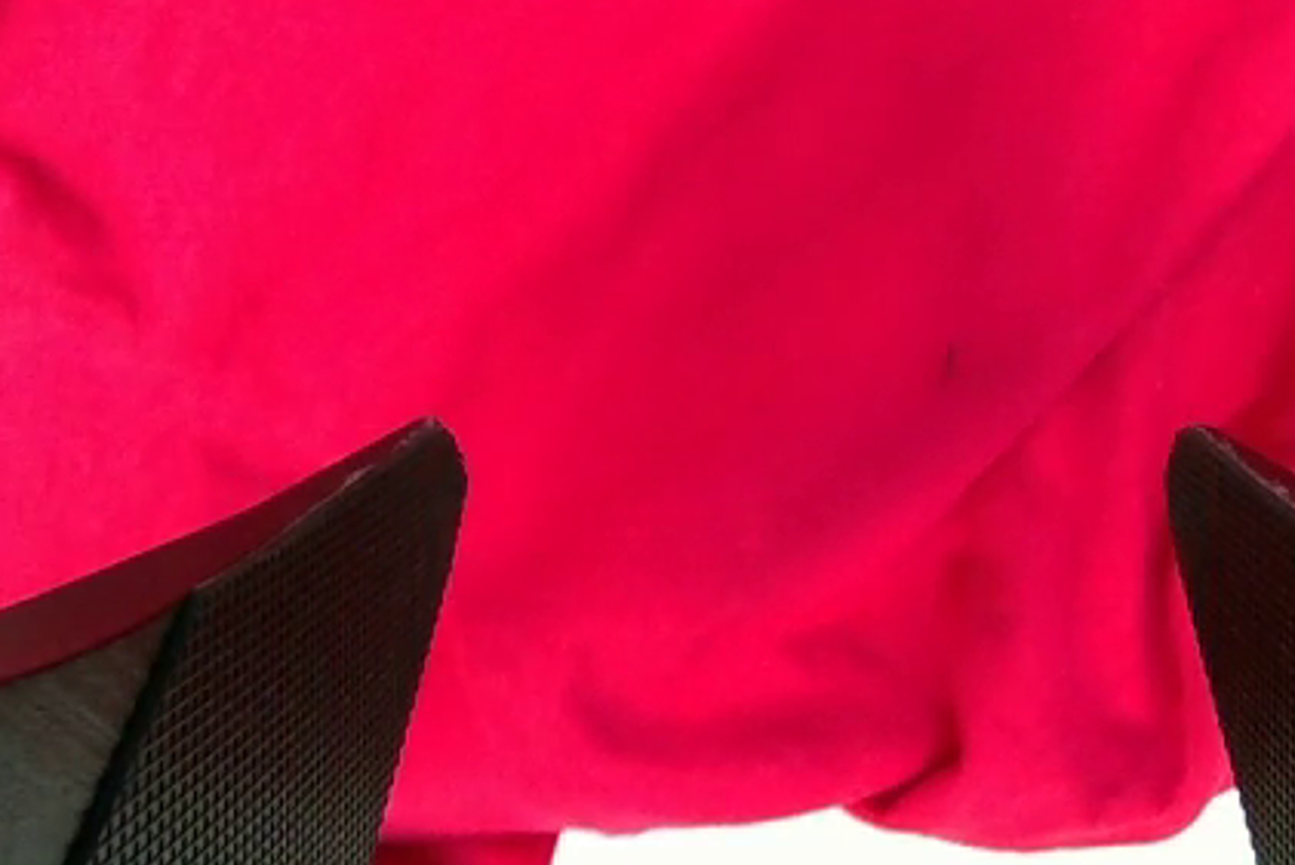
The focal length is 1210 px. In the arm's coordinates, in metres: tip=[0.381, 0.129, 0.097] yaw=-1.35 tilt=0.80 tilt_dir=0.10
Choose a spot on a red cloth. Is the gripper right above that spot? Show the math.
Red cloth: at (835, 50)
Where the gripper would land: (762, 365)
Offset right in the image ≈ 0.013 m
Offset up in the image ≈ 0.059 m
Image right, in the arm's axes = (cos(yaw), sin(yaw)) = (cos(-1.35), sin(-1.35)) = (0.219, -0.976)
Image up, in the arm's axes = (-sin(yaw), cos(yaw)) = (0.976, 0.219)
Move = offset right * image right + offset up * image up = 0.013 * (0.219, -0.976) + 0.059 * (0.976, 0.219) = (0.060, 0.000) m
New position = tip + move = (0.381, 0.129) + (0.060, 0.000) = (0.441, 0.129) m
Distance to move = sqrt(0.060^2 + 0.000^2) = 0.060 m
Lined up (within 0.02 m)? 0.060 >= 0.02, so no
